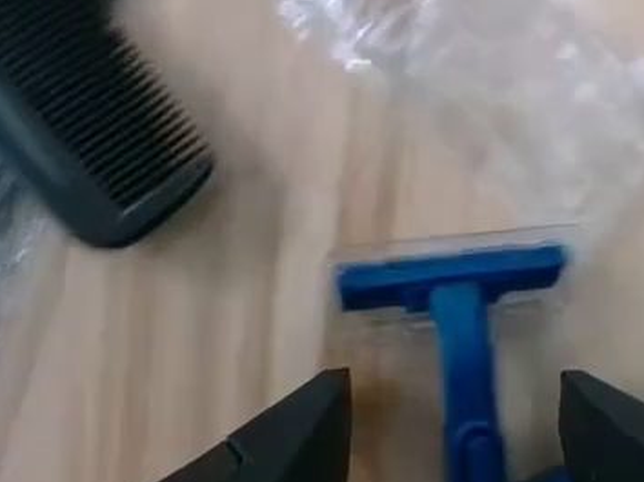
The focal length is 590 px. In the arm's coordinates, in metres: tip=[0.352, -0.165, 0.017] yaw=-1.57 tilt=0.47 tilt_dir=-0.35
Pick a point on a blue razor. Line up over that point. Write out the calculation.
Blue razor: pixel (453, 328)
Spot straight below the gripper: (458, 405)
Offset right in the picture ≈ -0.003 m
Offset up in the picture ≈ 0.014 m
Picture right, in the arm's axes = (cos(yaw), sin(yaw)) = (cos(-1.57), sin(-1.57)) = (0.001, -1.000)
Picture up, in the arm's axes = (-sin(yaw), cos(yaw)) = (1.000, 0.001)
Move = offset right × picture right + offset up × picture up = -0.003 × (0.001, -1.000) + 0.014 × (1.000, 0.001) = (0.014, 0.003) m
Target = tip + move = (0.352, -0.165) + (0.014, 0.003) = (0.366, -0.162) m
Distance to move = √(0.014² + 0.003²) = 0.014 m
Lined up already (within 0.02 m)? 0.014 < 0.02, so yes
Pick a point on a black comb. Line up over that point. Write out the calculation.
Black comb: pixel (57, 80)
Spot straight below the gripper: (458, 405)
Offset right in the picture ≈ -0.069 m
Offset up in the picture ≈ 0.054 m
Picture right, in the arm's axes = (cos(yaw), sin(yaw)) = (cos(-1.57), sin(-1.57)) = (0.001, -1.000)
Picture up, in the arm's axes = (-sin(yaw), cos(yaw)) = (1.000, 0.001)
Move = offset right × picture right + offset up × picture up = -0.069 × (0.001, -1.000) + 0.054 × (1.000, 0.001) = (0.054, 0.069) m
Target = tip + move = (0.352, -0.165) + (0.054, 0.069) = (0.406, -0.096) m
Distance to move = √(0.054² + 0.069²) = 0.088 m
Lined up already (within 0.02 m)? 0.088 ≥ 0.02, so no
